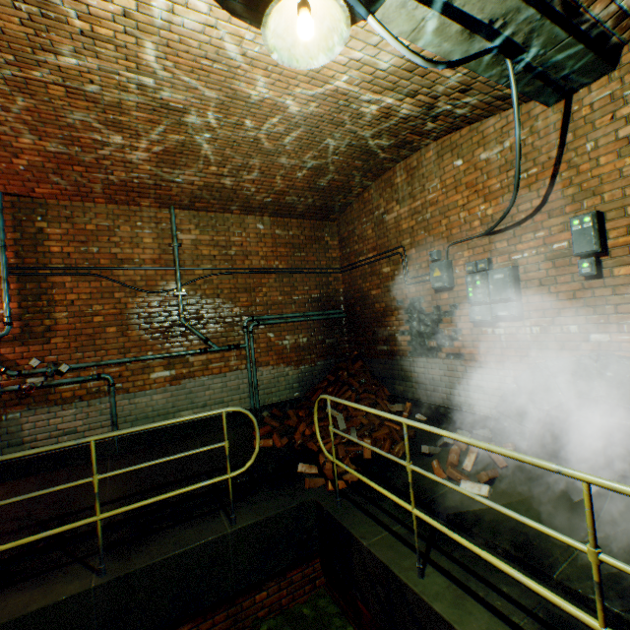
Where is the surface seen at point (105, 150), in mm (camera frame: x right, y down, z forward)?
(-2737, -2157, 4121)

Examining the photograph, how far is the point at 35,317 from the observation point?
4.61 meters

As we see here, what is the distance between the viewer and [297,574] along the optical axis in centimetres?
391

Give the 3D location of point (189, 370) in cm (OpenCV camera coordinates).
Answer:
(-221, 98, 556)

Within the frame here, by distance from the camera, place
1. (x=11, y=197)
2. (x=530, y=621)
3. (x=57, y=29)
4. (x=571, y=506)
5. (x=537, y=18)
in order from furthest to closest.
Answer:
(x=11, y=197) → (x=571, y=506) → (x=57, y=29) → (x=537, y=18) → (x=530, y=621)

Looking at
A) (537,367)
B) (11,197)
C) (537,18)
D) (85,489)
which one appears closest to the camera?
(537,18)

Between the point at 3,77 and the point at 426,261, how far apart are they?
5330 mm

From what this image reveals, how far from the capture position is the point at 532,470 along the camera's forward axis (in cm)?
350

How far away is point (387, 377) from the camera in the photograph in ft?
19.9

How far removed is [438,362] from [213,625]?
4.32 m

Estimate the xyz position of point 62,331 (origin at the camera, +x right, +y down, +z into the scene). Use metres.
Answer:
(-3.80, 0.24, 4.75)

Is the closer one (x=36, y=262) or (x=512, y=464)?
(x=512, y=464)

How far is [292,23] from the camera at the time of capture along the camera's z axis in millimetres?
1794

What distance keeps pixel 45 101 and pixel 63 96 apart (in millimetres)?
221

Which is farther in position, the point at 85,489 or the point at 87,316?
the point at 87,316

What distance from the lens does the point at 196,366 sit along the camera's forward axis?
18.4 ft

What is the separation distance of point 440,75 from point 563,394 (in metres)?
3.51

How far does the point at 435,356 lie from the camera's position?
5.04 m

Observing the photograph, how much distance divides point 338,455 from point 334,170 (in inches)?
184

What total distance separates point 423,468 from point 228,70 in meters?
5.06

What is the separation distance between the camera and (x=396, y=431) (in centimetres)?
502

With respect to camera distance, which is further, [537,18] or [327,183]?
[327,183]

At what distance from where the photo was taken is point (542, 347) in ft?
12.1
